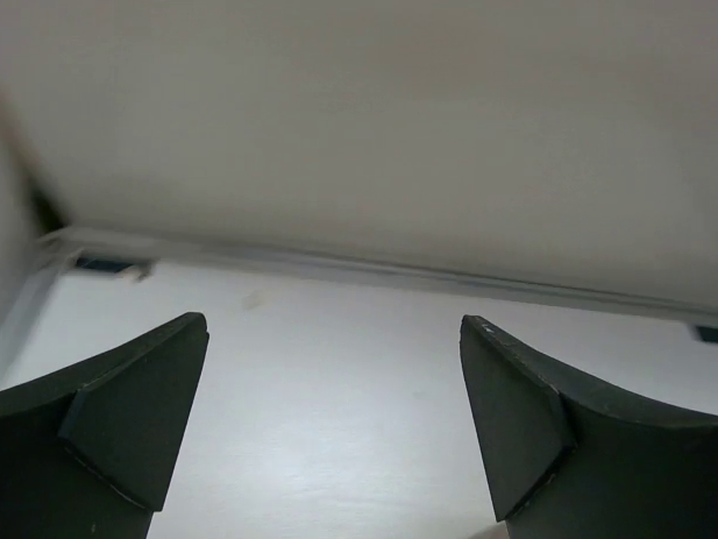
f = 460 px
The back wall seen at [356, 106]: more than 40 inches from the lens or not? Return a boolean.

False

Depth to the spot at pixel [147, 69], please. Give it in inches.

19.0 inches.

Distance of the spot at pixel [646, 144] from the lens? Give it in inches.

21.4 inches.

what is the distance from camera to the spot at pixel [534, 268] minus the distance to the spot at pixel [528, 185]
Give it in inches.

5.6 inches.

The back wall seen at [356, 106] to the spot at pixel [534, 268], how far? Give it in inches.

16.1 inches.

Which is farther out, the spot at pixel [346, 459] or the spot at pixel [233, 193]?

The spot at pixel [233, 193].

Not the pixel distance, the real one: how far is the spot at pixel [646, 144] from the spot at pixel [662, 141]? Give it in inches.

0.7 inches.

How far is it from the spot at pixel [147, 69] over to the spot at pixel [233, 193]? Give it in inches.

7.5 inches.

